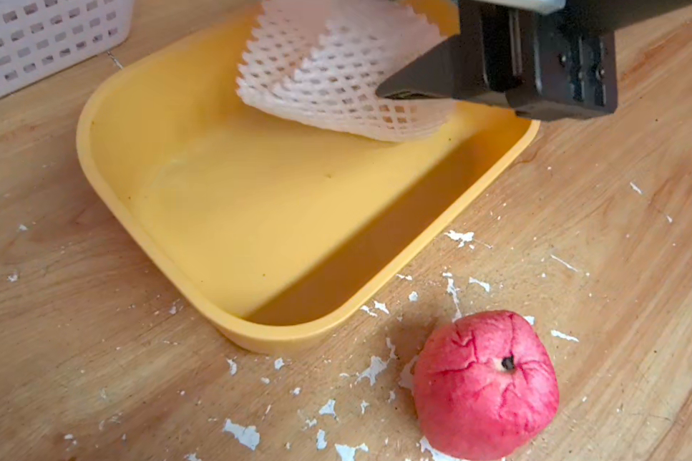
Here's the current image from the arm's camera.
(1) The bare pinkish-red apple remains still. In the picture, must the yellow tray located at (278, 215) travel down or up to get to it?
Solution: Down.
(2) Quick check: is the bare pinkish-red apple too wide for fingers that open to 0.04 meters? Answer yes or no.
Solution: Yes.
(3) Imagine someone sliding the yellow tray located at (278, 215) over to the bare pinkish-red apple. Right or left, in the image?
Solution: Right.
